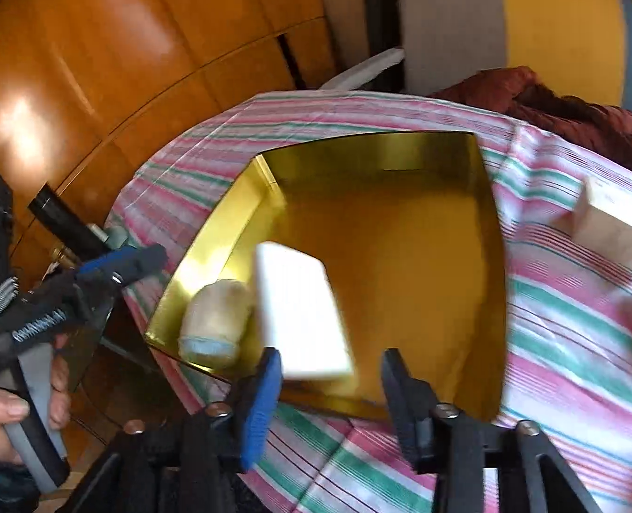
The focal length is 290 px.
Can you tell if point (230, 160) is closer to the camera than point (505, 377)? No
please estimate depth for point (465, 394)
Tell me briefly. I'd estimate 6.1 inches.
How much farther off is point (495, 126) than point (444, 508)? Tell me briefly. About 11.5 inches.
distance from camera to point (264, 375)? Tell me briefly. Depth: 3.8 inches.
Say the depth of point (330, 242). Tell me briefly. Somewhere near 11.1 inches.
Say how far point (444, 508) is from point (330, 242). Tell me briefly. ~10.0 inches
